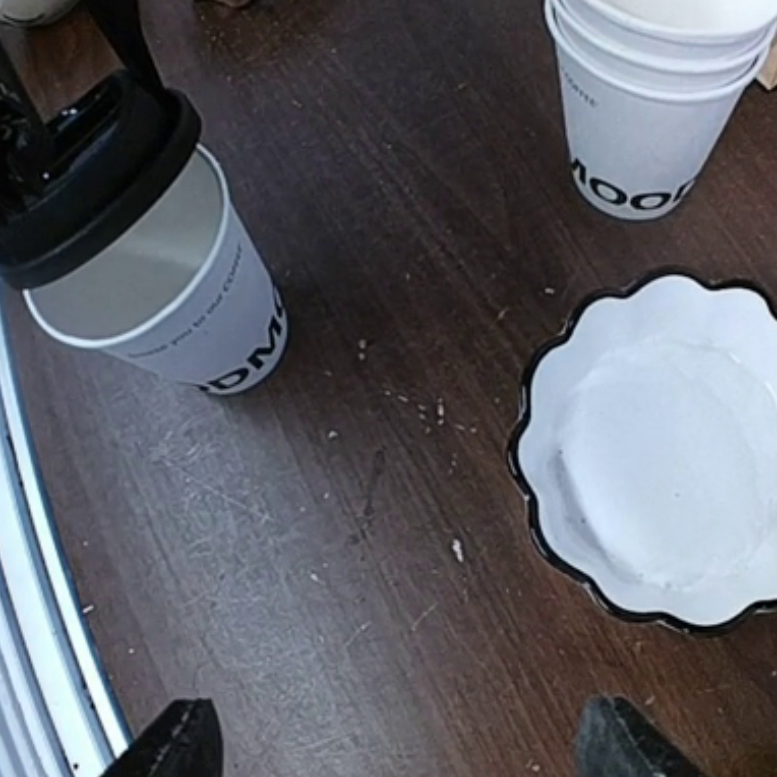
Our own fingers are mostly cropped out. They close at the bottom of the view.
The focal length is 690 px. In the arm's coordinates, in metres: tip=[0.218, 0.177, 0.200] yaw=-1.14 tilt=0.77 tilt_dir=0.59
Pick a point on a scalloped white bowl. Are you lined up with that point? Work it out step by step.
Scalloped white bowl: pixel (686, 436)
Where the gripper would land, going straight down: (471, 654)
Gap right in the picture ≈ 0.096 m
Gap up in the picture ≈ 0.085 m
Picture right, in the arm's axes = (cos(yaw), sin(yaw)) = (cos(-1.14), sin(-1.14)) = (0.418, -0.909)
Picture up, in the arm's axes = (-sin(yaw), cos(yaw)) = (0.909, 0.418)
Move = gap right * picture right + gap up * picture up = 0.096 * (0.418, -0.909) + 0.085 * (0.909, 0.418) = (0.117, -0.052) m
Target = tip + move = (0.218, 0.177) + (0.117, -0.052) = (0.335, 0.125) m
Length of the move = sqrt(0.117^2 + (-0.052)^2) = 0.128 m
Lined up (within 0.02 m)? 0.128 >= 0.02, so no
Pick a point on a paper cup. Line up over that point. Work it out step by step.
Paper cup: pixel (180, 300)
Where the gripper would land, going straight down: (471, 654)
Gap right in the picture ≈ -0.084 m
Gap up in the picture ≈ 0.118 m
Picture right, in the arm's axes = (cos(yaw), sin(yaw)) = (cos(-1.14), sin(-1.14)) = (0.418, -0.909)
Picture up, in the arm's axes = (-sin(yaw), cos(yaw)) = (0.909, 0.418)
Move = gap right * picture right + gap up * picture up = -0.084 * (0.418, -0.909) + 0.118 * (0.909, 0.418) = (0.072, 0.126) m
Target = tip + move = (0.218, 0.177) + (0.072, 0.126) = (0.290, 0.303) m
Length of the move = sqrt(0.072^2 + 0.126^2) = 0.145 m
Lined up already (within 0.02 m)? 0.145 >= 0.02, so no
